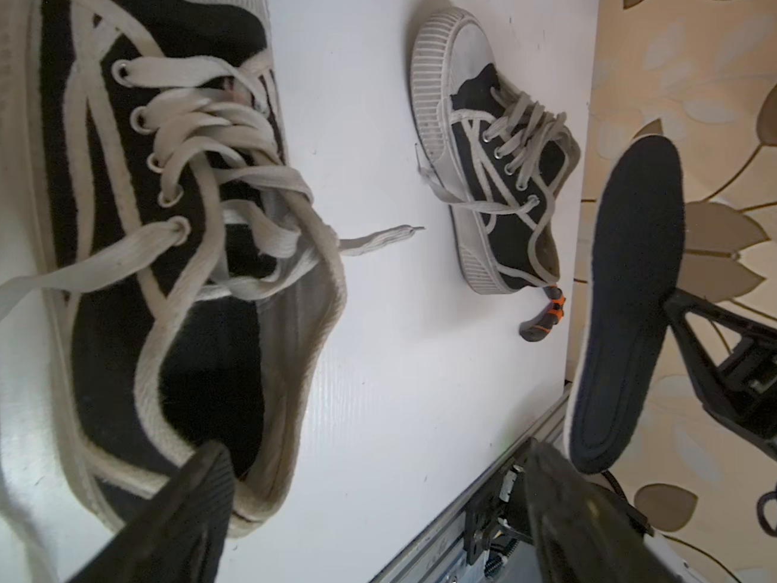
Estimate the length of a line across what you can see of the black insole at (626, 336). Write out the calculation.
Actual size ≈ 23.8 cm
Opposite edges: (610, 466), (652, 136)
Size in the image = √((652 - 610)² + (466 - 136)²) = 333 px
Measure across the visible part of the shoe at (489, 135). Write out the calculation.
Actual size ≈ 23.0 cm
Opposite edges: (439, 11), (551, 284)
Size in the image = √((551 - 439)² + (284 - 11)²) = 295 px
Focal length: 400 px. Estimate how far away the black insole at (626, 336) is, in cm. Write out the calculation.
Depth = focal length · actual size / size in the image = 400 · 23.8 / 333 = 28.6 cm
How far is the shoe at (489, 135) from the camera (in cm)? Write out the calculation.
Depth = focal length · actual size / size in the image = 400 · 23.0 / 295 = 31.2 cm
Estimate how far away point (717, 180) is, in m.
0.619
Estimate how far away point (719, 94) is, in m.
0.616
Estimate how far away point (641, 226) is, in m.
0.278
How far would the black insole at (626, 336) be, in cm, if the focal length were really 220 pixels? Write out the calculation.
Depth = focal length · actual size / size in the image = 220 · 23.8 / 333 = 15.7 cm
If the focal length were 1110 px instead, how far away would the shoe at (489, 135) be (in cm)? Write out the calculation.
Depth = focal length · actual size / size in the image = 1110 · 23.0 / 295 = 86.5 cm
